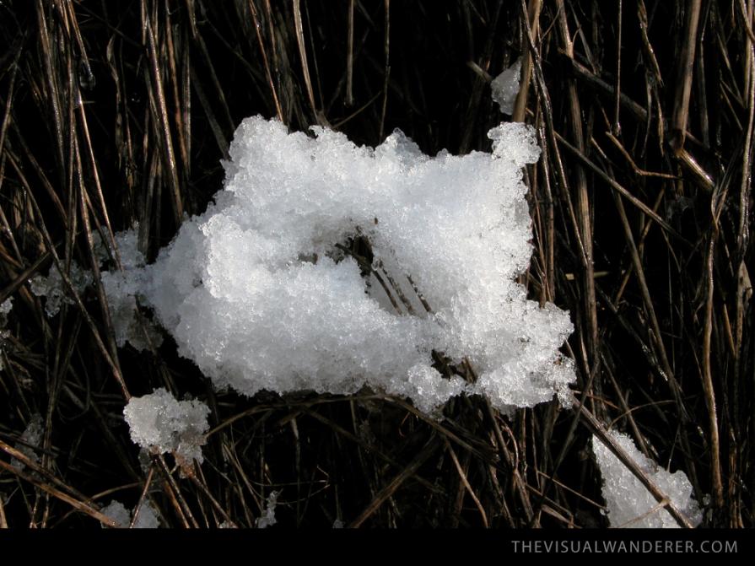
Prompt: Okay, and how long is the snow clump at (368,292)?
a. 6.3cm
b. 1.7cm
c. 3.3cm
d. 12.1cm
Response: d.

